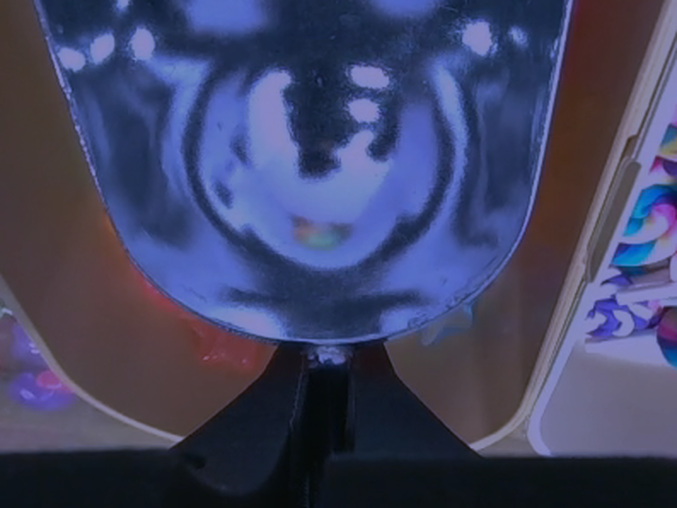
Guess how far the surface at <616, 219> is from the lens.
93 mm

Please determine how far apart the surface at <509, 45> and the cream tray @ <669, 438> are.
135 mm

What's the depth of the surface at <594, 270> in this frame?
102 mm

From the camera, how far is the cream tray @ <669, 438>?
168 mm

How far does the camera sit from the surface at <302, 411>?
95 mm

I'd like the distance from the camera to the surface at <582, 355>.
179 mm

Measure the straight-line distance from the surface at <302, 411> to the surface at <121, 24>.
55 mm

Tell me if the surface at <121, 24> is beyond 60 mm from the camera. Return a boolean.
True

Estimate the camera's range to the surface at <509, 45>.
74 mm

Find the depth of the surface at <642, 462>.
33 mm

